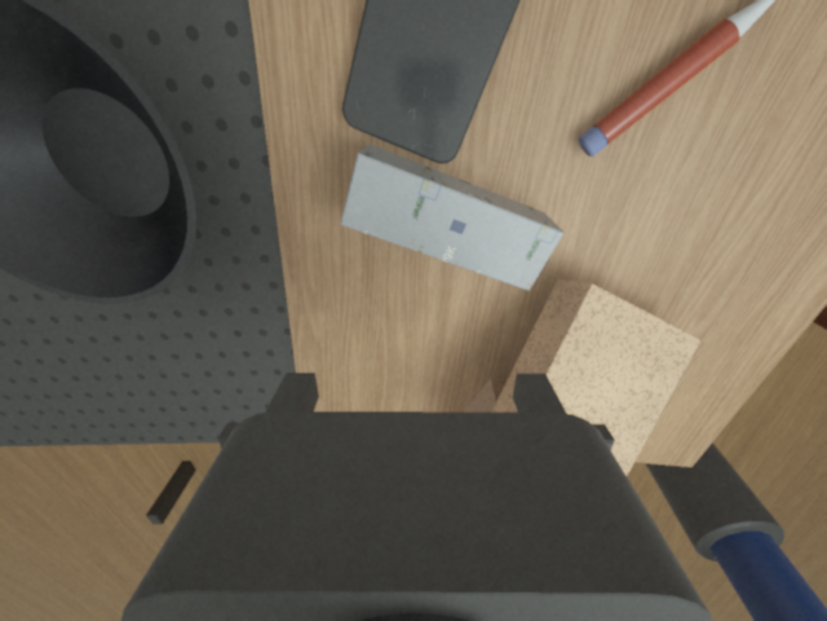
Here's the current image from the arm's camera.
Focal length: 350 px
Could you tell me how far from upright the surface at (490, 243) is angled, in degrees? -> ~90 degrees
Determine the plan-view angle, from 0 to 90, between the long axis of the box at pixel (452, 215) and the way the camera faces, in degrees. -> ~74 degrees
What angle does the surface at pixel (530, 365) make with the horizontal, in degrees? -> ~90 degrees
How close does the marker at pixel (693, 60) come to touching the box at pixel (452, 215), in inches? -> ~1.5 inches
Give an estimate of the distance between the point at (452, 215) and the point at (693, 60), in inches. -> ~5.5 inches
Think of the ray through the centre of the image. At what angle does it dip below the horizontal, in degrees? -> ~58 degrees
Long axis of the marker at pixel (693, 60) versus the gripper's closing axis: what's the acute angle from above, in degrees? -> ~43 degrees
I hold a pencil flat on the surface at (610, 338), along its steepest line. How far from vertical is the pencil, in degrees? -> ~65 degrees
